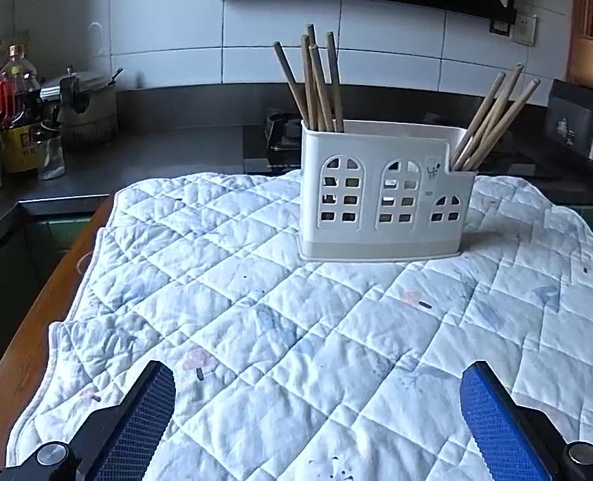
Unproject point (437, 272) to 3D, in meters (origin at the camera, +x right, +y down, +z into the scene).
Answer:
(0.155, 0.034, 0.450)

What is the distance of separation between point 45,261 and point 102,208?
254 millimetres

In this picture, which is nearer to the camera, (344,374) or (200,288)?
(344,374)

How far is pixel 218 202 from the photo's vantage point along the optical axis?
0.600m

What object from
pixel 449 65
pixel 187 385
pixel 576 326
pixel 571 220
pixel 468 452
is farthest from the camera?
pixel 449 65

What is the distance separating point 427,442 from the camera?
0.821 feet

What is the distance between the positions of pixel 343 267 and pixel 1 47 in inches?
42.80

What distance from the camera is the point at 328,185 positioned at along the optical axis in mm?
425

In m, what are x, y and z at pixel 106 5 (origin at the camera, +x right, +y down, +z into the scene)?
(-0.545, -0.668, 0.980)

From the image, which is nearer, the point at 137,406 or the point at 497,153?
the point at 137,406

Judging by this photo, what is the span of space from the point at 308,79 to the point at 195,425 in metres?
0.296

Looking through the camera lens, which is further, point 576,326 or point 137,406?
point 576,326

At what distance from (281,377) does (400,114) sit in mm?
1081

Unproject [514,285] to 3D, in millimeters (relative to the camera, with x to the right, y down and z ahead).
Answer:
(240, 49, 424)

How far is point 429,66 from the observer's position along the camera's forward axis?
1.183 meters

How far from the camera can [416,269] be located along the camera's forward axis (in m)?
0.456

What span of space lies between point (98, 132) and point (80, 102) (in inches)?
4.33

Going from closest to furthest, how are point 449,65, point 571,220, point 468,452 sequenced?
point 468,452 → point 571,220 → point 449,65

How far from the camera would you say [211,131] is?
1101 mm

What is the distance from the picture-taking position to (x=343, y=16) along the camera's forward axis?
109.2cm

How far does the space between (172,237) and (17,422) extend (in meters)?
0.305

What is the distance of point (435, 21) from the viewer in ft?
3.663

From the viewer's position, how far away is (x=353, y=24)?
3.620 ft
